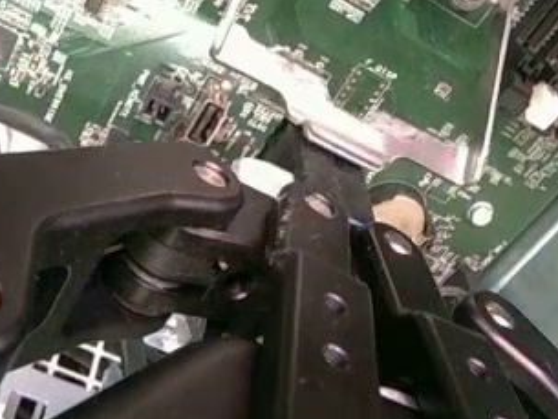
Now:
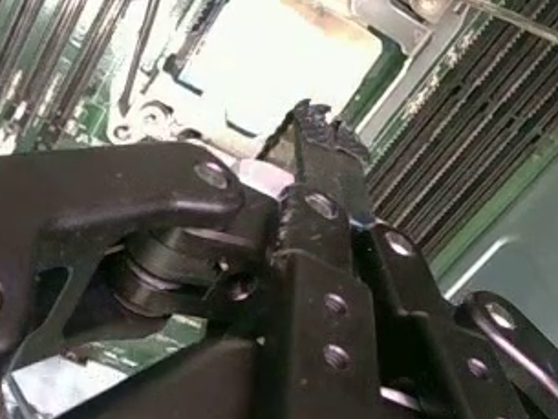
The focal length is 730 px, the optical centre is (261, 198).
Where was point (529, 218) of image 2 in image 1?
out of view
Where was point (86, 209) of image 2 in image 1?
on the gripper
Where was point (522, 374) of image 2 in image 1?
on the gripper
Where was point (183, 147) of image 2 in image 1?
on the gripper
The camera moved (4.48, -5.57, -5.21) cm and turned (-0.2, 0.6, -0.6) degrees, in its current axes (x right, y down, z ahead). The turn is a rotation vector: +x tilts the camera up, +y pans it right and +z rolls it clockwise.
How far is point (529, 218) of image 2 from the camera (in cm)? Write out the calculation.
Same point in image 1: out of view, so can't triangulate
Estimated depth ≈ 22.6 cm
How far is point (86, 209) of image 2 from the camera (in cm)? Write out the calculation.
Same point in image 1: it moves with the camera, so can't triangulate
Estimated depth ≈ 9.1 cm
